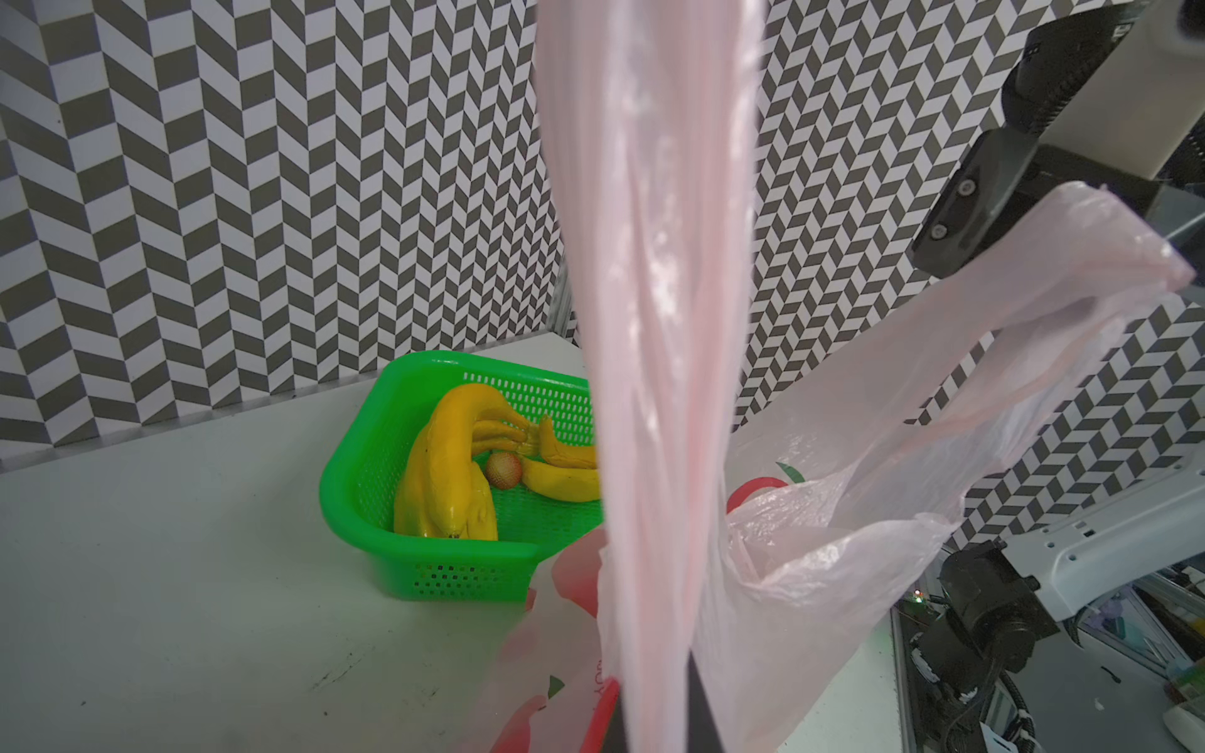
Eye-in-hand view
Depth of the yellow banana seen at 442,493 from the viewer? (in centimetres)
Approximately 31.2 cm.

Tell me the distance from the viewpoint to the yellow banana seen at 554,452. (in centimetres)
It's 48.0 cm away.

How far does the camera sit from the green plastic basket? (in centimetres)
30.9 cm, roughly.

